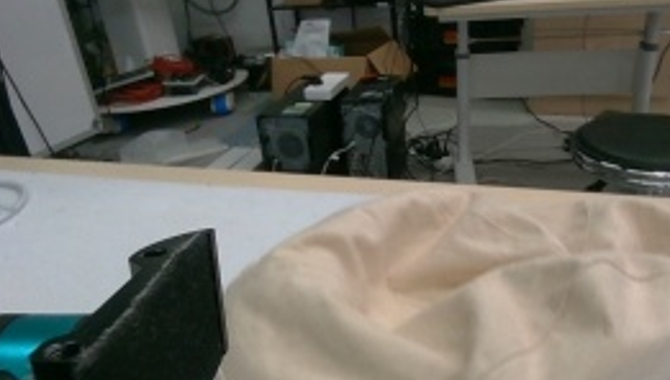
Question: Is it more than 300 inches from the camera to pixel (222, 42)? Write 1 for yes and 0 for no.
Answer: 0

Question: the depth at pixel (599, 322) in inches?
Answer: ~8 inches

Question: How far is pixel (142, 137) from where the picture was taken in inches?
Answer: ~113 inches

